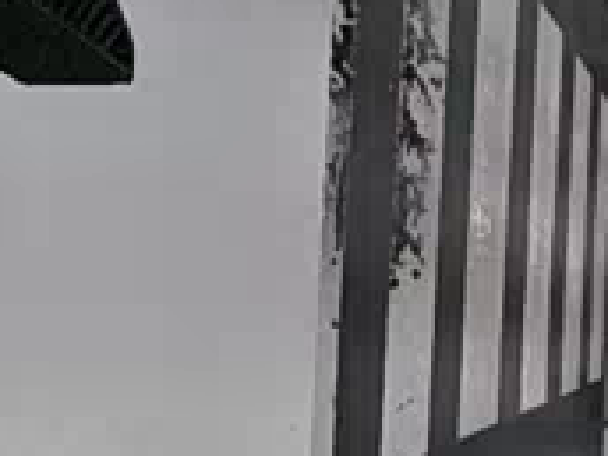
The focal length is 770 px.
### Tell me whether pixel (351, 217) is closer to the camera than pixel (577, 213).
Yes

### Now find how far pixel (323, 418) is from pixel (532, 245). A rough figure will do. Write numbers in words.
Seven feet

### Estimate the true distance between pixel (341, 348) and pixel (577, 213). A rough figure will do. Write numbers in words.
Eleven feet

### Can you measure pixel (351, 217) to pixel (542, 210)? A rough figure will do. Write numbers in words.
Seven feet

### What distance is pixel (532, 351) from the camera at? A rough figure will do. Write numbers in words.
Thirteen feet

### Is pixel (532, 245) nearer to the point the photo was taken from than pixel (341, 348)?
No

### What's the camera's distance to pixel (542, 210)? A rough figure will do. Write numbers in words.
Fourteen feet

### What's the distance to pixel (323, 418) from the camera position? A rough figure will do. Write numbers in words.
Seven feet

